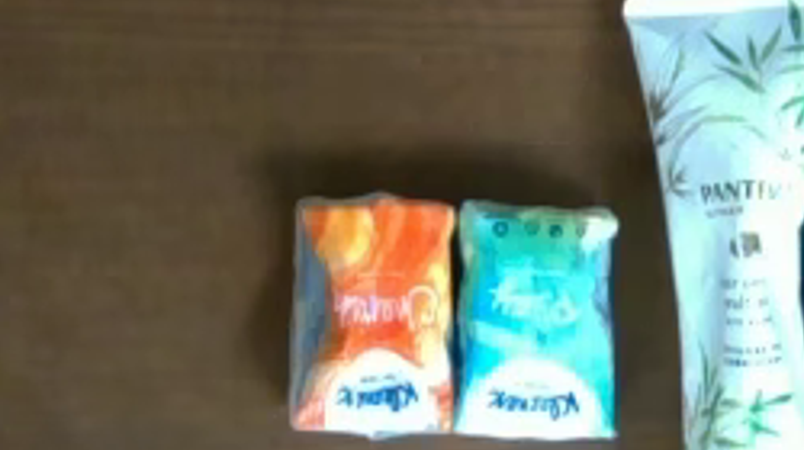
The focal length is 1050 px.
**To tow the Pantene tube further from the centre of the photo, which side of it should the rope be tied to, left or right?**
right

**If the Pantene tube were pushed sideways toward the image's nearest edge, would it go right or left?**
right

